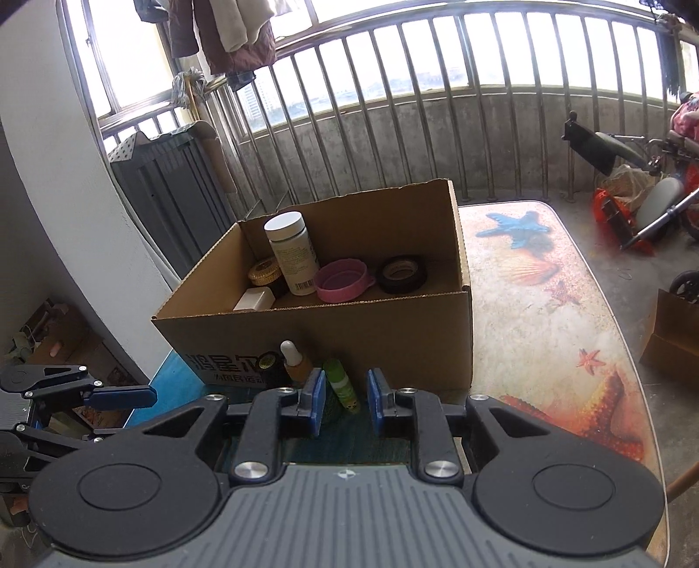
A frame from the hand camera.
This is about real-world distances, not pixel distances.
| Euclidean the spot at (213, 95)–the spot at (297, 127) | 2.1ft. |
| measured depth of the spot at (297, 127) | 5.4ft. |
| range to the spot at (271, 34) | 3.7ft. |
| distance camera to the spot at (288, 376) | 0.9ft. |
| the spot at (247, 178) depth from viewpoint | 6.4ft. |
| the spot at (496, 170) camera depth | 4.7ft. |
| the spot at (213, 95) depth from viewpoint | 5.4ft. |
| sensor-to-spot at (231, 256) distance | 1.4ft. |
